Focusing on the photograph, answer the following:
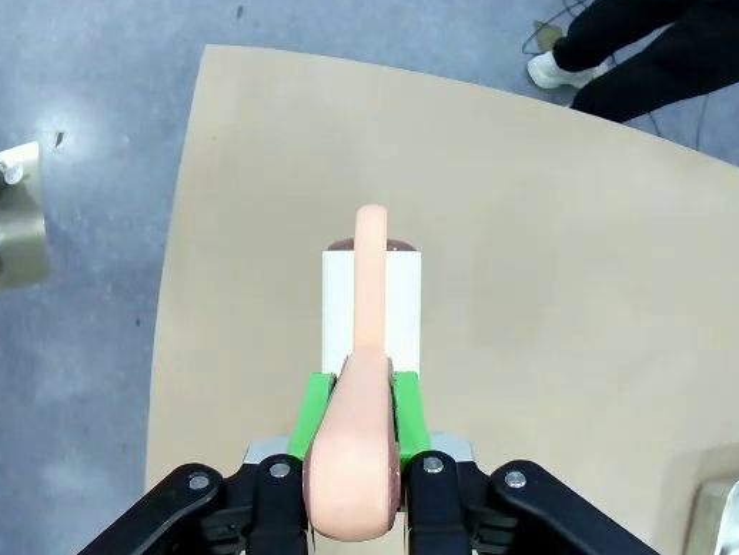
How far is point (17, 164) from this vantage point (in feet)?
3.651

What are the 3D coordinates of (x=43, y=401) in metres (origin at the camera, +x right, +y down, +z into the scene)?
(-0.810, 0.315, 1.091)

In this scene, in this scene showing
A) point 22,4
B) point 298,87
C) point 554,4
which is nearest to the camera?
point 298,87

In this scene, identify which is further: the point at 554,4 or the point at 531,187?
the point at 554,4

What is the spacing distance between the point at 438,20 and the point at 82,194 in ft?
3.738

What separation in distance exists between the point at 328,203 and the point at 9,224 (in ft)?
3.801

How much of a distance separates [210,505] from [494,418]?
0.335 metres

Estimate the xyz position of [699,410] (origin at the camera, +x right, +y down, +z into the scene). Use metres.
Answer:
(0.347, 0.140, 0.455)

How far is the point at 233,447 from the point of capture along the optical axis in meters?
0.359

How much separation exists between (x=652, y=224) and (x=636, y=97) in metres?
0.801

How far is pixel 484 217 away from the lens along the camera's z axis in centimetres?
42.5

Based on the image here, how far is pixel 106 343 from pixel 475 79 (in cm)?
124.9

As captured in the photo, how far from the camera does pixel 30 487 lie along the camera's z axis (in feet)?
3.448

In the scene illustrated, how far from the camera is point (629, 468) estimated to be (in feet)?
1.403

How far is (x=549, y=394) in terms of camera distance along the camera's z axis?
16.45 inches

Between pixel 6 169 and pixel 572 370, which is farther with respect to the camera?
pixel 6 169

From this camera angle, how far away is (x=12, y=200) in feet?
3.689

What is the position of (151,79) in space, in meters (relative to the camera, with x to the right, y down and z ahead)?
(-0.586, -0.535, 1.245)

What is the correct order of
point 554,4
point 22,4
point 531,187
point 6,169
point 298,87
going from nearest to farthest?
point 298,87, point 531,187, point 6,169, point 22,4, point 554,4

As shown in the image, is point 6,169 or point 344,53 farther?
point 344,53

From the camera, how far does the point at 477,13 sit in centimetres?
147.4

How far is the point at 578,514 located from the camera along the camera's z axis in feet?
0.331

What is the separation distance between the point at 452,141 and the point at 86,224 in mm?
1077
